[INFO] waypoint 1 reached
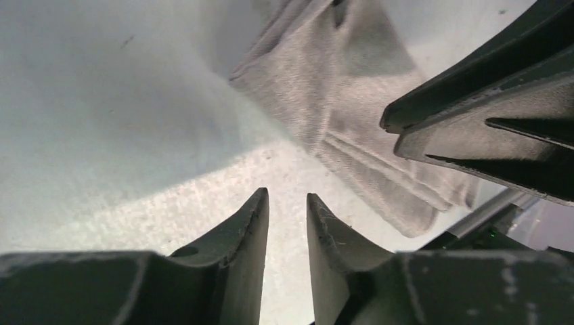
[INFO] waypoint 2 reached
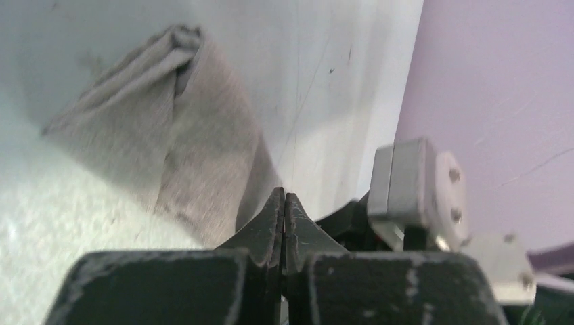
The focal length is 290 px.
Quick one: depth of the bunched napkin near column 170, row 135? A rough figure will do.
14cm
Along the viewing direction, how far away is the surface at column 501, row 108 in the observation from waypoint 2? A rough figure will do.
57cm
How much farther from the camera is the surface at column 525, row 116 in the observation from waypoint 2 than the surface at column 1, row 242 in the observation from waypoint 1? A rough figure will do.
44cm
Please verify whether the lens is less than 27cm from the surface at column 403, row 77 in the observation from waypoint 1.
yes
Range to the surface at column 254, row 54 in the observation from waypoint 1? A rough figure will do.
14cm
